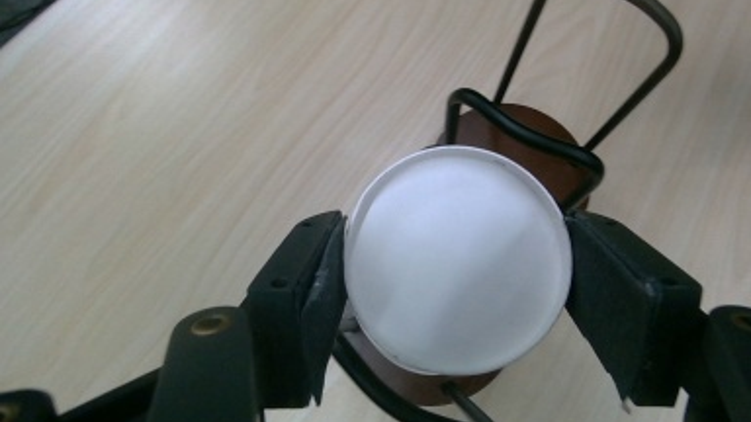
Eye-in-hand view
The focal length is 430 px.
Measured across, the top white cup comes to 4.9 cm.
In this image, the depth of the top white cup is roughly 9.2 cm.
